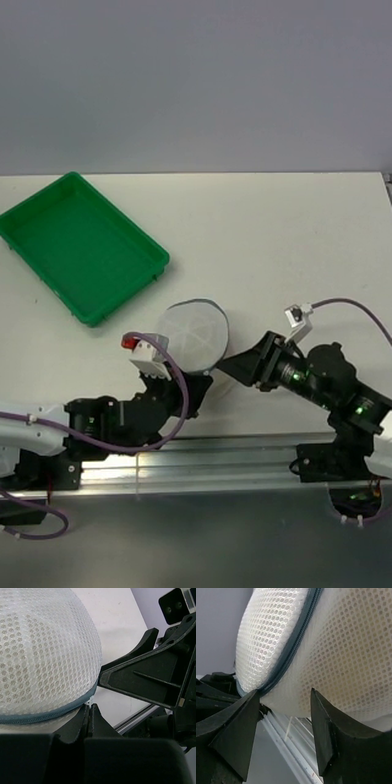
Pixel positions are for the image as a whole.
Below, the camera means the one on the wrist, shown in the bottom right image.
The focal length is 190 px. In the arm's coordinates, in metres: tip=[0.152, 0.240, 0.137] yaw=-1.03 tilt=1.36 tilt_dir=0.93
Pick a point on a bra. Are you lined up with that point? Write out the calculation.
Bra: pixel (375, 651)
Where the gripper would land, going straight down: (293, 695)
Gap right in the picture ~ 0.047 m
Gap up in the picture ~ 0.029 m
Picture right, in the arm's axes = (cos(yaw), sin(yaw)) = (cos(-1.03), sin(-1.03)) = (0.515, -0.857)
Picture up, in the arm's axes = (-sin(yaw), cos(yaw)) = (0.857, 0.515)
Move = gap right * picture right + gap up * picture up = 0.047 * (0.515, -0.857) + 0.029 * (0.857, 0.515) = (0.049, -0.025) m
Goal = tip + move = (0.152, 0.240) + (0.049, -0.025) = (0.201, 0.215) m
Length of the move = sqrt(0.049**2 + (-0.025)**2) = 0.055 m
Lined up (within 0.02 m)? 0.055 >= 0.02, so no
